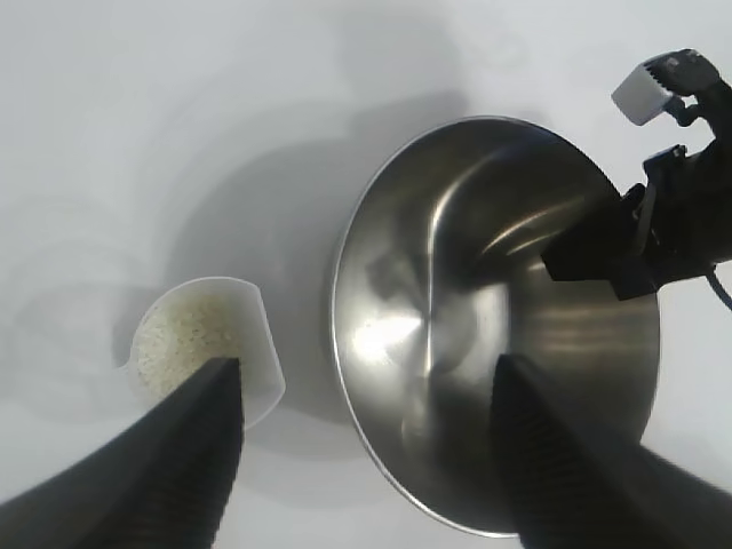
<question>I'm wondering how far the surface at x=342, y=192 is from the surface at x=333, y=150. (Unit: cm) Digits only.</question>
<answer>2.9</answer>
<question>Roughly how far is the surface at x=408, y=151 from the surface at x=399, y=294 in the actual scene (cm)? Digits only.</question>
<answer>10.2</answer>
<question>distance the surface at x=379, y=113 and the surface at x=635, y=24
(Unit: cm) Digits only.</question>
<answer>26.2</answer>
<question>Is the surface at x=635, y=24 at a shallower depth than the surface at x=379, y=113? True or false?</question>
<answer>False.</answer>
<question>Estimate the camera's range to the surface at x=342, y=192. (Unit: cm) Digits only.</question>
<answer>39.1</answer>
